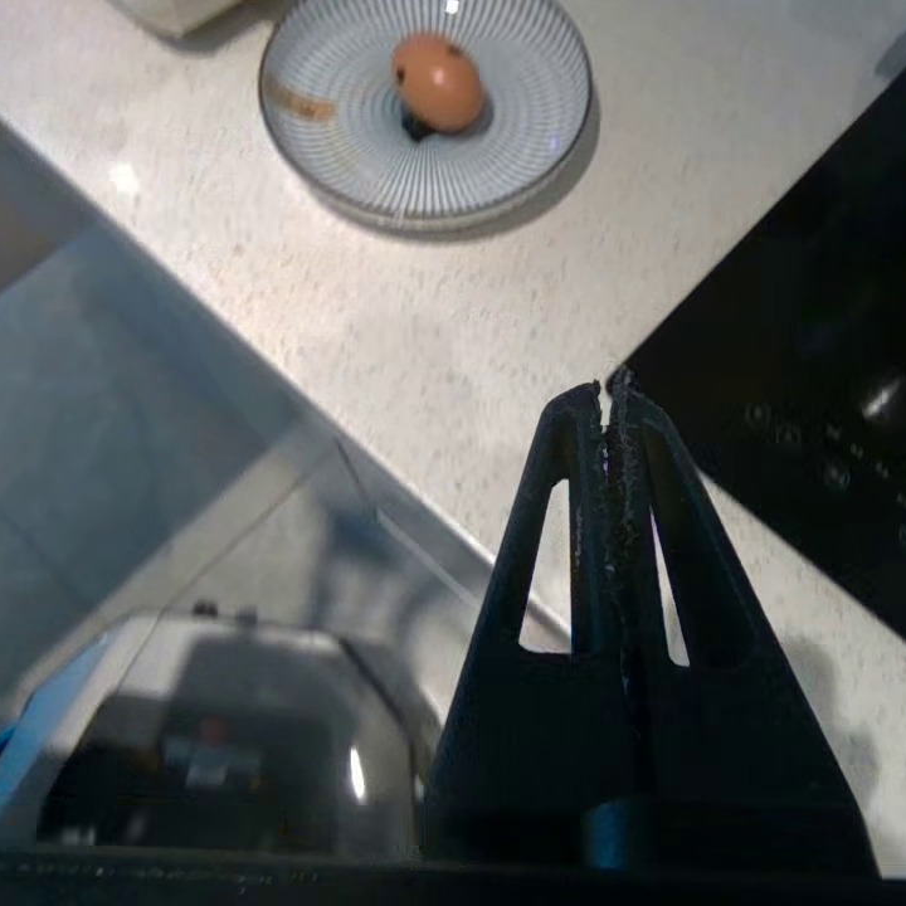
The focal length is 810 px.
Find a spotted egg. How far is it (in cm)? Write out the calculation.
Position in the image: (436, 81)
Edge pixels: (399, 96), (478, 70)
Size in pixels = √((478 − 399)² + (96 − 70)²) = 83 px
Physical size ≈ 4.4 cm
Depth = focal length × physical size / size in pixels = 810 × 4.4 / 83 = 42.9 cm
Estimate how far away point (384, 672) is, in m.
1.156
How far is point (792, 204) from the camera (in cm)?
45.4
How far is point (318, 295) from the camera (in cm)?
43.0
